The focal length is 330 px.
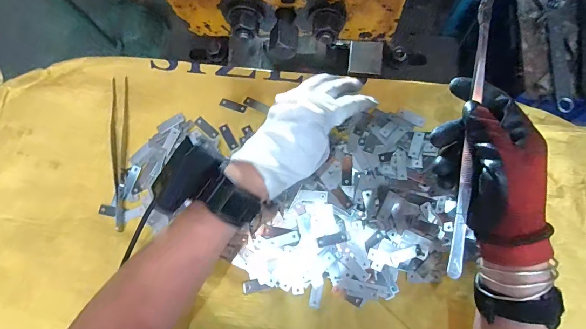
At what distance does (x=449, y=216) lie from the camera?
367mm

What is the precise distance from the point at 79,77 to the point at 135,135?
0.106m

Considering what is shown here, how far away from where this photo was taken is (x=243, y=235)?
38.5cm

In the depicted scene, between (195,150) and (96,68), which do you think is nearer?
(195,150)

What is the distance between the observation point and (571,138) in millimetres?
360

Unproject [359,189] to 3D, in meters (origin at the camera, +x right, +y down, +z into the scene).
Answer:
(0.077, 0.029, 0.381)

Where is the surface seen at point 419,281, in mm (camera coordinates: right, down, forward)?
(140, 129, 357)

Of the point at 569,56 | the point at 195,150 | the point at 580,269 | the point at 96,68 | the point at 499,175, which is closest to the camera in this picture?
the point at 499,175

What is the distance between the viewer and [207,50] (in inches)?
17.41

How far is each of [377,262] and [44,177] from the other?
39.9cm

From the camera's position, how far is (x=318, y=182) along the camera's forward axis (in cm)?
38.6

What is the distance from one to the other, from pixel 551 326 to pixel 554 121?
23.9cm

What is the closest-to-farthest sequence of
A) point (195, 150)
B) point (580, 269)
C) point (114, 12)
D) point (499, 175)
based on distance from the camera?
1. point (499, 175)
2. point (195, 150)
3. point (580, 269)
4. point (114, 12)

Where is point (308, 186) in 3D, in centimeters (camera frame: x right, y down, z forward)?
(2.0, 2.6, 38.6)

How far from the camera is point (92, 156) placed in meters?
0.421

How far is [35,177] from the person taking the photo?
0.412 meters

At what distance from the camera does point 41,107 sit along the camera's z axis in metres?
0.433

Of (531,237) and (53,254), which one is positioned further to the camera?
(53,254)

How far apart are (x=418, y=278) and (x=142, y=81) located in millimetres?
410

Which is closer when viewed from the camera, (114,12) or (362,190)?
(362,190)

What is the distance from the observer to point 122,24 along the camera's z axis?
49.59 inches

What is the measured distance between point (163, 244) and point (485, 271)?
0.947ft

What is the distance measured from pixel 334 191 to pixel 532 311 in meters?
0.213
